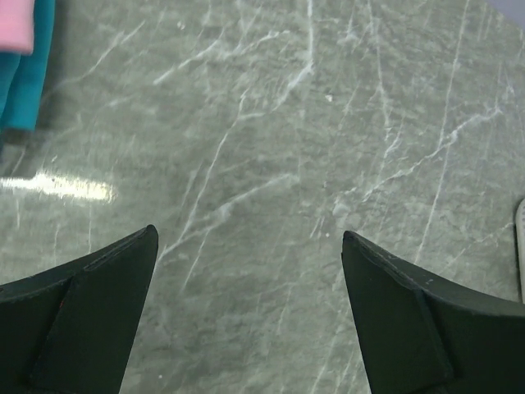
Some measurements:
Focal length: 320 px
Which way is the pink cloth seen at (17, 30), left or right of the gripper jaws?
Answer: Left
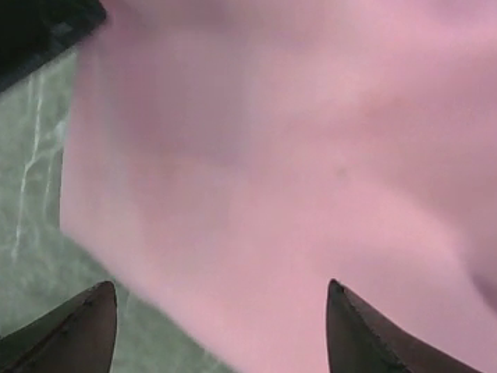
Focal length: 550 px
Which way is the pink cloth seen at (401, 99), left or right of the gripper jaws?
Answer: Right
